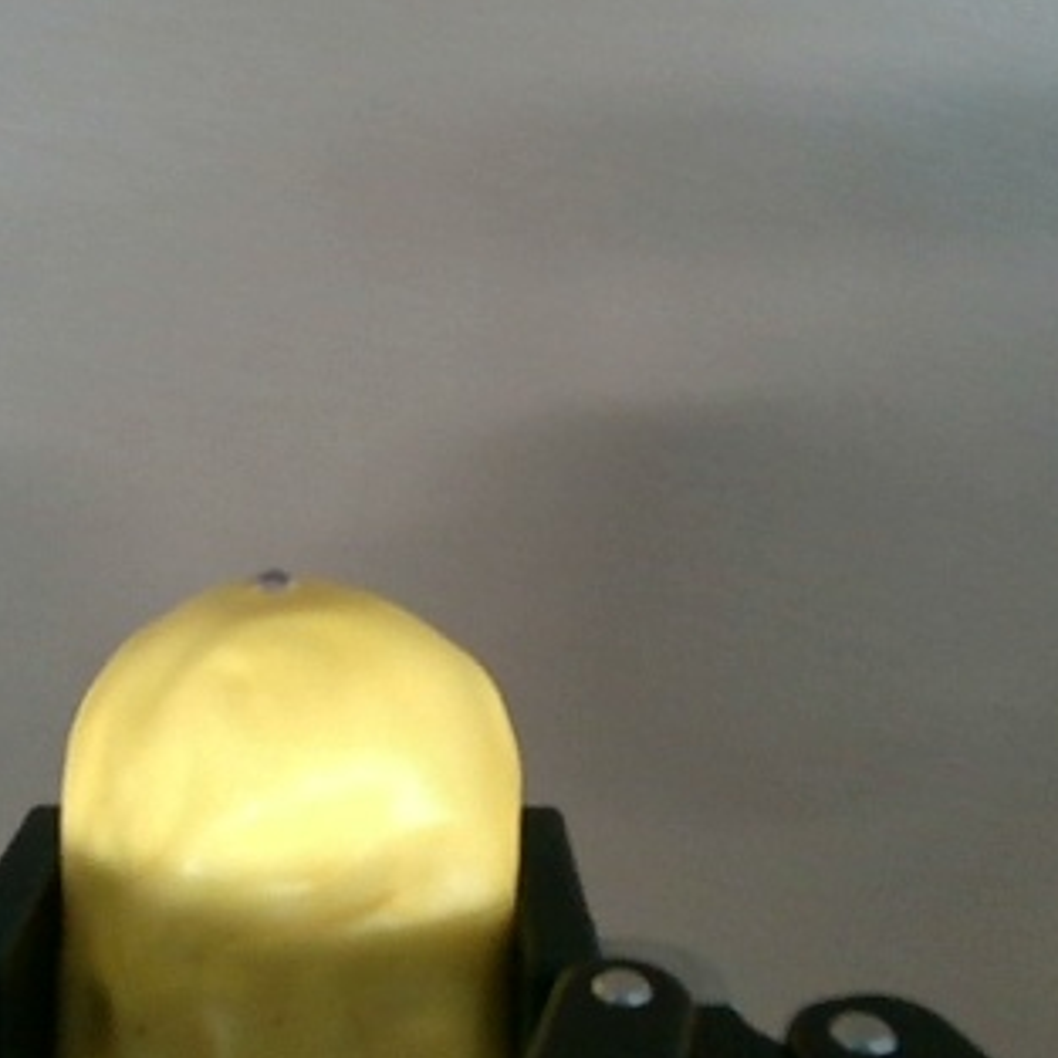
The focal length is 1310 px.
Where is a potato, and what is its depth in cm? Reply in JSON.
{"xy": [278, 880], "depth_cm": 12.0}
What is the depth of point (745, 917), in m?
0.25
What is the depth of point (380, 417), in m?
0.23
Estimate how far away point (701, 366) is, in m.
0.23
